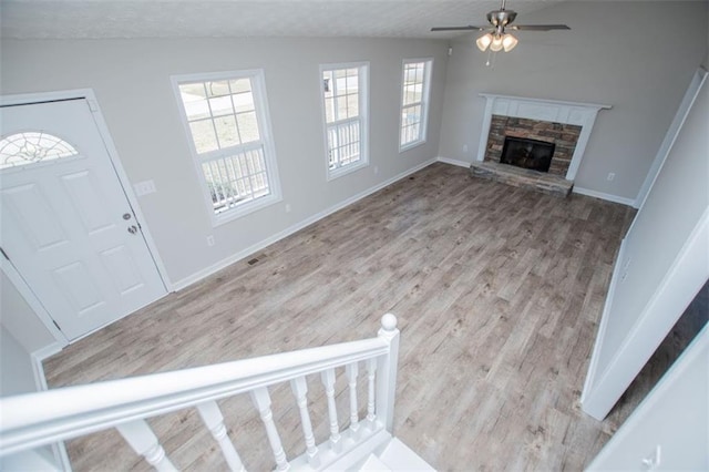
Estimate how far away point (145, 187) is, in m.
3.066
